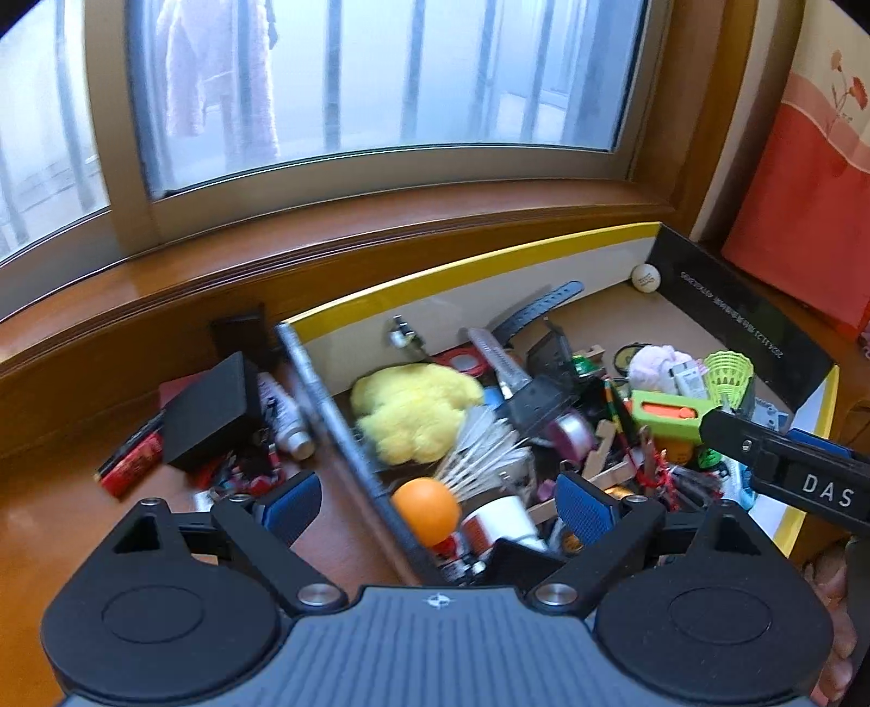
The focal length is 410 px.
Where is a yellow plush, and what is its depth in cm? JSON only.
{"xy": [409, 408], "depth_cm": 26.6}
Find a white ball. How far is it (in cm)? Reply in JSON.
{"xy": [645, 276], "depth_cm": 48.8}
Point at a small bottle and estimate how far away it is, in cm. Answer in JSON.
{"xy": [291, 435], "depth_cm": 28.5}
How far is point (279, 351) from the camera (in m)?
0.354
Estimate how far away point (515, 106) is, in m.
0.564
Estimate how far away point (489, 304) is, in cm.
37.3
